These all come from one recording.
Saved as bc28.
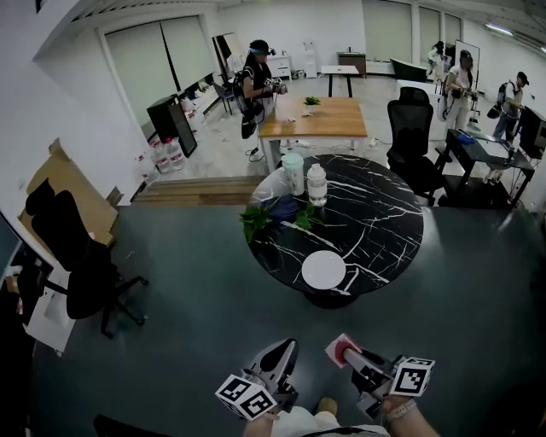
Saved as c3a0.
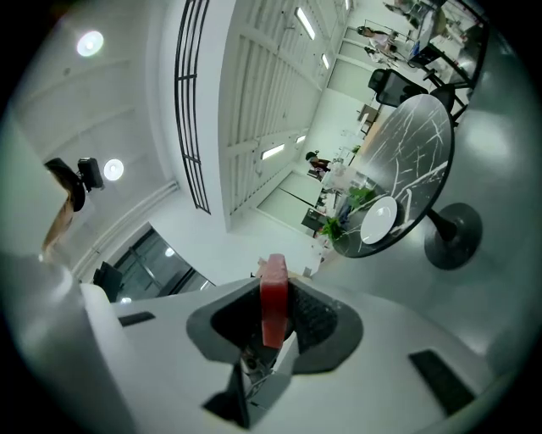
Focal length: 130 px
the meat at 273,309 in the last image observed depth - 0.08 m.
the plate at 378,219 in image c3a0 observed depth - 0.32 m.
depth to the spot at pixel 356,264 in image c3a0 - 1.37 m.
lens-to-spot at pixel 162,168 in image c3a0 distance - 2.92 m.
